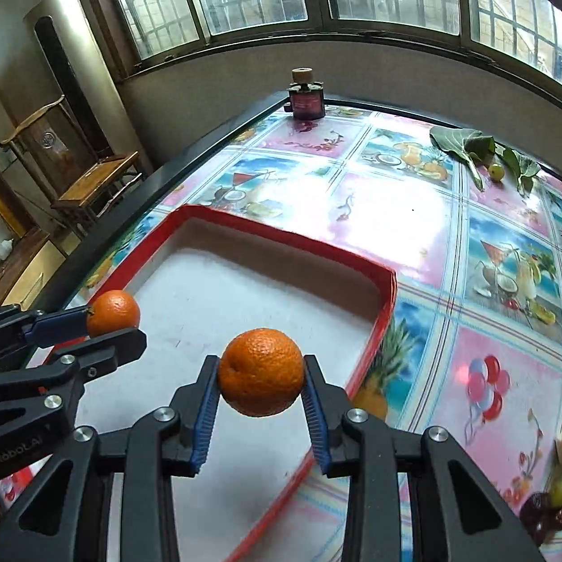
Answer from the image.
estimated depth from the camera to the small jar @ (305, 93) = 353 millimeters
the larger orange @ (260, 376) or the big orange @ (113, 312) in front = The larger orange
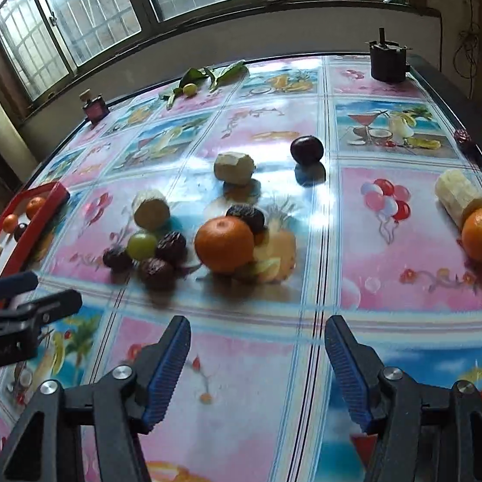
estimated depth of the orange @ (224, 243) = 156 millimeters
